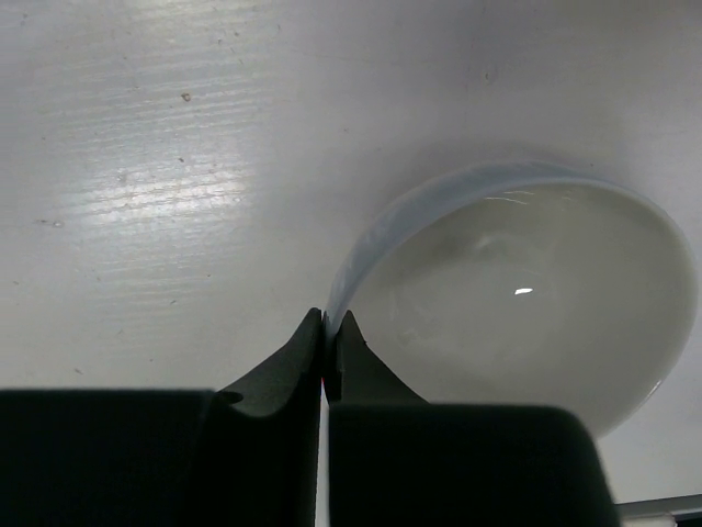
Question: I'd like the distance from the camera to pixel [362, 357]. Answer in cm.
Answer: about 10.0 cm

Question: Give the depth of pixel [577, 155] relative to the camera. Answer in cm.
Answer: about 16.9 cm

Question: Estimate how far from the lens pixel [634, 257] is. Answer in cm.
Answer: about 15.5 cm

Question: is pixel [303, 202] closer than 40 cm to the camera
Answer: yep

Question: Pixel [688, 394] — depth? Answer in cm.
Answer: about 24.1 cm

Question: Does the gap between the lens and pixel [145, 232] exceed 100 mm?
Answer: yep

